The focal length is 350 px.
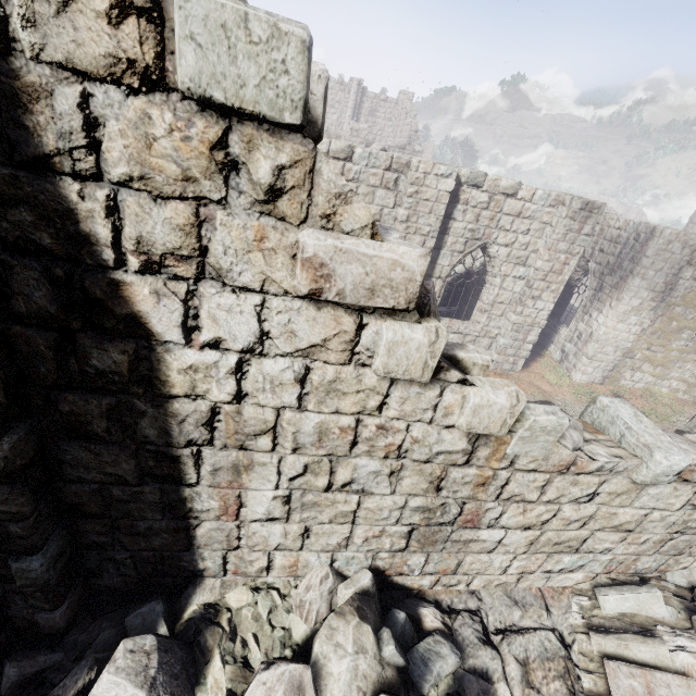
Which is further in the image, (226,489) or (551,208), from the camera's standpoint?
(551,208)

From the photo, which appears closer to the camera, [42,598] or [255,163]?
[255,163]

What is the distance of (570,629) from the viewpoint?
3.81m

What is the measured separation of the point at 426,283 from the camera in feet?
7.90

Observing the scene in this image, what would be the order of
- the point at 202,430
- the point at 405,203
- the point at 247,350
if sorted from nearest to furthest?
the point at 247,350 → the point at 202,430 → the point at 405,203

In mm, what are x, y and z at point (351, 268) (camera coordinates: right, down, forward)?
(21, -441, 1922)

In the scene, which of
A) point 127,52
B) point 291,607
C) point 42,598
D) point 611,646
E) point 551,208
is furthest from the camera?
point 551,208

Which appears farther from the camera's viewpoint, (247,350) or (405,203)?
(405,203)

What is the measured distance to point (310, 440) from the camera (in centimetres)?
259

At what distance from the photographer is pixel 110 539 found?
2.86 meters

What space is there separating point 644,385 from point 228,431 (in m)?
17.9

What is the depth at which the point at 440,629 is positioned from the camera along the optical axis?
3.54 meters

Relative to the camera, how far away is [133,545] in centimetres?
293

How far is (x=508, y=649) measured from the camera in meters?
3.55

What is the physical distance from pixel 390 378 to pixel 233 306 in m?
1.13

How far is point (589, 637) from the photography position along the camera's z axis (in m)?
3.70

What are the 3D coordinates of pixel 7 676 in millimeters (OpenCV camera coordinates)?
(-2524, 2435, 2576)

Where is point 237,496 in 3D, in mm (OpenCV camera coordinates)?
(-885, 1190, 2789)

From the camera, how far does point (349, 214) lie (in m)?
1.84

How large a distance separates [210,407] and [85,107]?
5.50 ft

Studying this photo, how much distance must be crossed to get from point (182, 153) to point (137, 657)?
128 inches

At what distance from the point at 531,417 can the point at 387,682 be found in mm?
2393

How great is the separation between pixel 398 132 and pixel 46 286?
1468 inches
